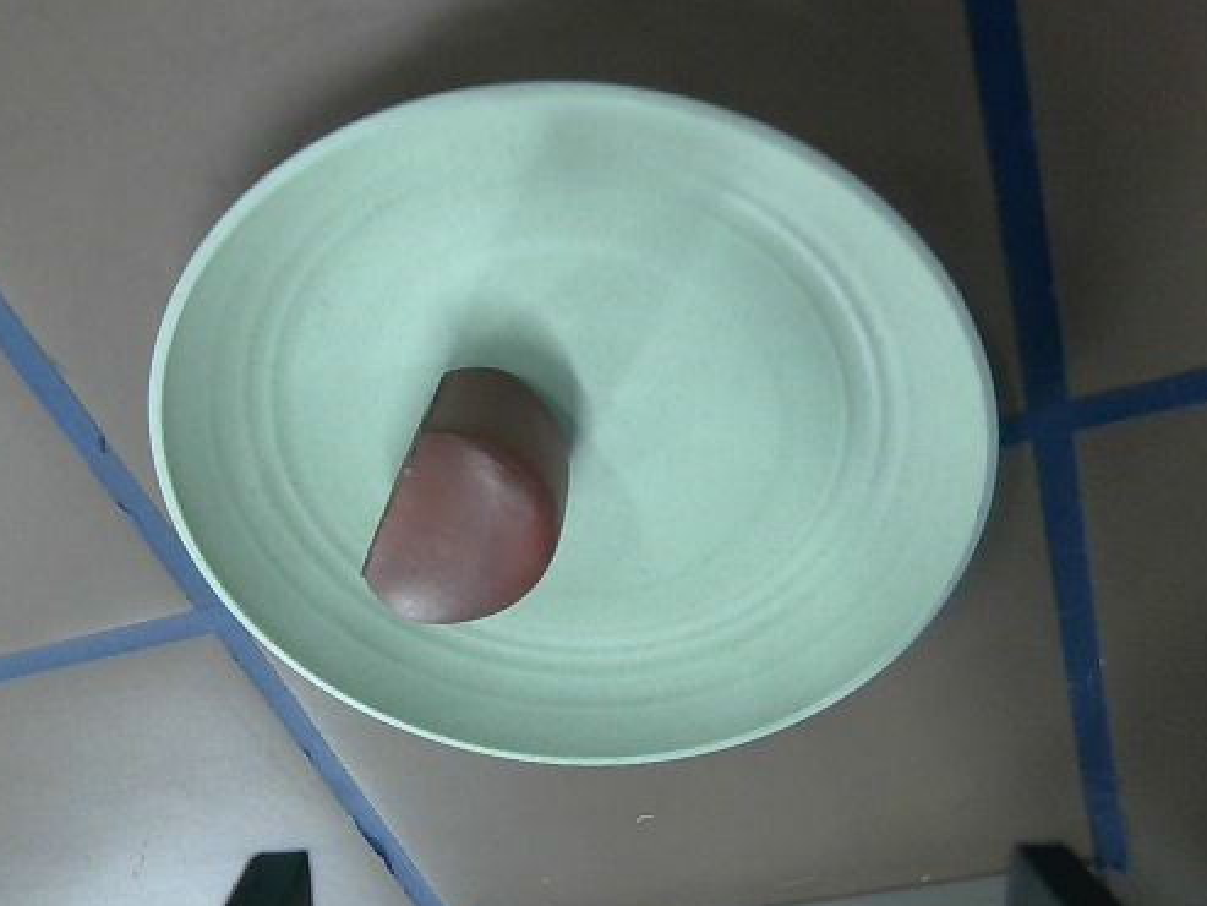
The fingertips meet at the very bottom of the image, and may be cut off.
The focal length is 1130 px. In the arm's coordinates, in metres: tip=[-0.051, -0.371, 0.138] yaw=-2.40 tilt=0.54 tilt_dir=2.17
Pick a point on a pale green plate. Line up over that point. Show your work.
Pale green plate: pixel (757, 351)
Where the gripper would land: (662, 363)
Error right in the picture: about 0.022 m
Error up in the picture: about 0.004 m
Picture right, in the arm's axes = (cos(yaw), sin(yaw)) = (cos(-2.40), sin(-2.40)) = (-0.737, -0.675)
Picture up, in the arm's axes = (-sin(yaw), cos(yaw)) = (0.675, -0.737)
Move = error right * picture right + error up * picture up = 0.022 * (-0.737, -0.675) + 0.004 * (0.675, -0.737) = (-0.014, -0.018) m
Target = tip + move = (-0.051, -0.371) + (-0.014, -0.018) = (-0.065, -0.389) m
Distance to move = sqrt((-0.014)^2 + (-0.018)^2) = 0.023 m
Already lined up (within 0.02 m)? 0.023 >= 0.02, so no
